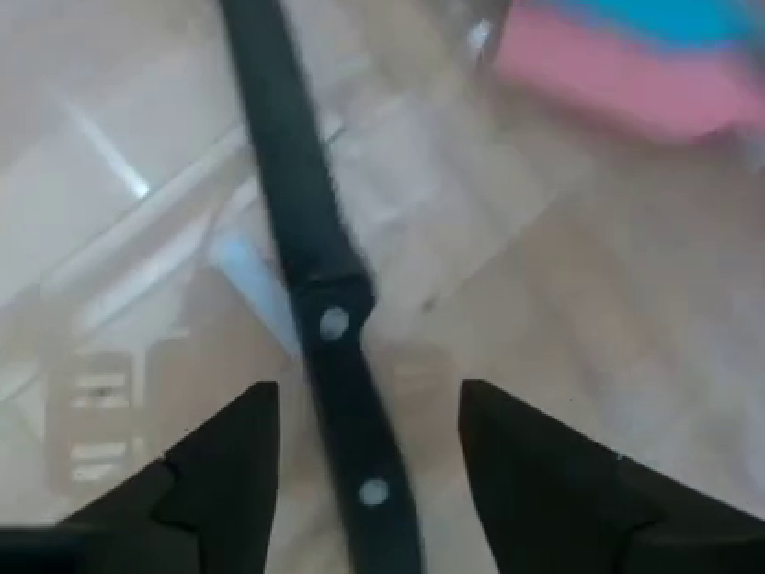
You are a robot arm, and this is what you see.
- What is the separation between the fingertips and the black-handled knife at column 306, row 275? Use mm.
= 39
